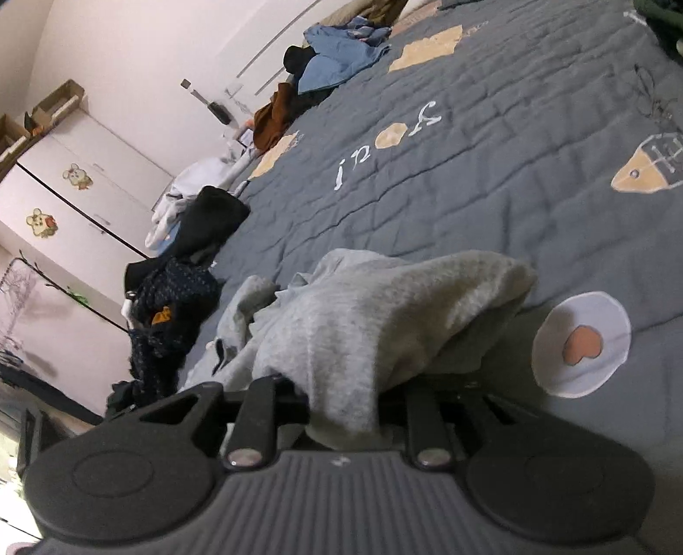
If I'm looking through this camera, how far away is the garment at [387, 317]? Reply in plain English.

The garment at [387, 317] has a depth from the camera of 3.4in.

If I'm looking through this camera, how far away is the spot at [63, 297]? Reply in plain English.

The spot at [63, 297] has a depth from the camera of 68.1in.

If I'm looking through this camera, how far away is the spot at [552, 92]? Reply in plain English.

The spot at [552, 92] has a depth from the camera of 10.0in.

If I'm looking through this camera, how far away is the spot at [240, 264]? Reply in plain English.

The spot at [240, 264] has a depth from the camera of 22.4in.

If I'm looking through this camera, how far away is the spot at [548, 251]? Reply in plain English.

The spot at [548, 251] has a depth from the camera of 7.7in.

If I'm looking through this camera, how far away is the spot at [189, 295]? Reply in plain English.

The spot at [189, 295] has a depth from the camera of 20.5in.

